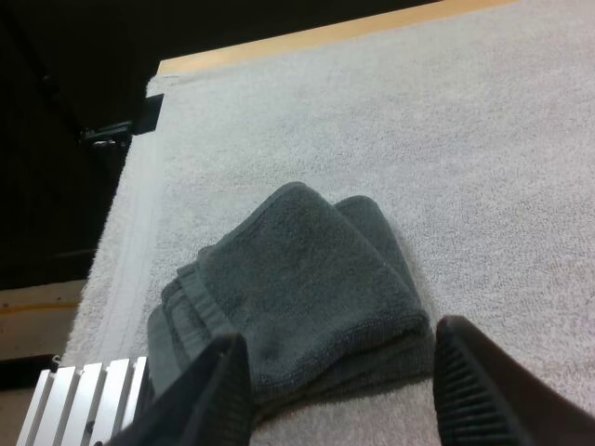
**Question:** The spot at x=448, y=163 and the spot at x=333, y=295: which of them is farther from the lens? Answer in JSON.
**Answer:** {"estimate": "spot at x=448, y=163"}

**Question:** Could you estimate how far the spot at x=75, y=421 is from the camera (centimetres)? Answer in JSON.
**Answer:** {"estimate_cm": 34.4}

**Question:** From this vantage point, how far off is the spot at x=422, y=325 (centimetres)? Answer in JSON.
**Answer:** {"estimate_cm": 31.9}

**Question:** In this picture, how far from the camera is the spot at x=160, y=138 (centimetres)? Answer in JSON.
**Answer:** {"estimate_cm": 57.5}

**Question:** the camera and the spot at x=291, y=344 less than 21 cm apart? Answer in JSON.
**Answer:** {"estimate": false}

